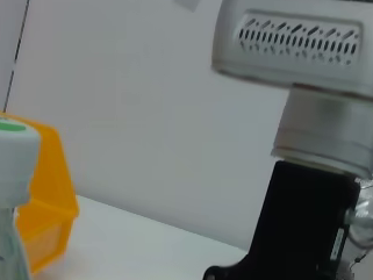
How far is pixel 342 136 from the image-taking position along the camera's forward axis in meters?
0.38

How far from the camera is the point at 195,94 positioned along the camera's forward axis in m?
0.85

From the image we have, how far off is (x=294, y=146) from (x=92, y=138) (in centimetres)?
52.1

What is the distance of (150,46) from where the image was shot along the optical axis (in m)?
0.85

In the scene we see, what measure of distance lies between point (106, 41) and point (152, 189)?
0.628ft

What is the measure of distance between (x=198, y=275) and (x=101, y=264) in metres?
0.10

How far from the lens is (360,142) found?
1.244 ft

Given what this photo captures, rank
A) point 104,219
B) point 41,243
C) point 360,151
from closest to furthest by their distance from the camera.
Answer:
point 360,151
point 41,243
point 104,219

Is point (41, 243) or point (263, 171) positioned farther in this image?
point (263, 171)

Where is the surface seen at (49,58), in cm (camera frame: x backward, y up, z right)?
(-88.3, 10.3, -17.2)

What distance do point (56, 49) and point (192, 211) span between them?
264 mm

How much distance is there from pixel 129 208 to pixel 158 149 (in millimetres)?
84

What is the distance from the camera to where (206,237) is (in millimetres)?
829

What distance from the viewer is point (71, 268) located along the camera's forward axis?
60.6 cm

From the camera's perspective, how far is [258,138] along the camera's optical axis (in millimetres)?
837

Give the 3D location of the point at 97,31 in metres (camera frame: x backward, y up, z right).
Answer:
(-0.867, 0.133, -0.110)

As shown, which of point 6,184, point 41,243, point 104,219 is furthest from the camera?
point 104,219

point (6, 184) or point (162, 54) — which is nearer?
point (6, 184)

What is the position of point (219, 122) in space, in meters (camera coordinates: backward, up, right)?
(-0.846, 0.021, 0.038)

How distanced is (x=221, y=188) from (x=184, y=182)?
45mm

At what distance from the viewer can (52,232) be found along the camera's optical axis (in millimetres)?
518

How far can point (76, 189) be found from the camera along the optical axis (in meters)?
0.89
